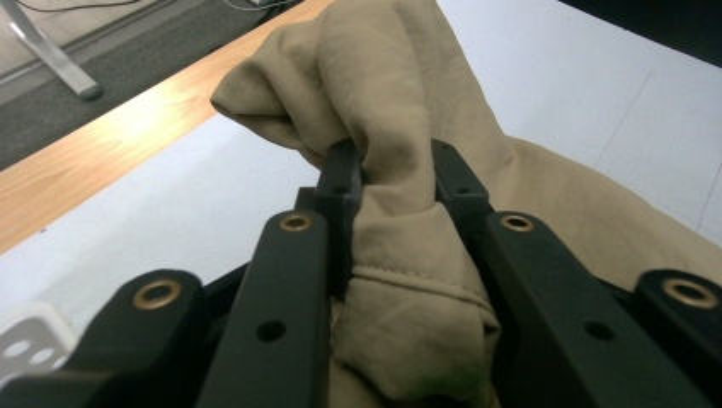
Looking at this photo, what's the depth of point <252, 206>? Round it. Use a full sentence.

Relative to the camera, point <252, 206> sits at a depth of 0.30 m.

Is the distance from the camera to the cloth seen at <401, 211> smaller than the distance from the camera to point <51, 366>? (Y/N)

Y

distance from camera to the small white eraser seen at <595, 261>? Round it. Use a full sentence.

I don't see any small white eraser in this image.

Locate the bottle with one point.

I can't see the bottle here.

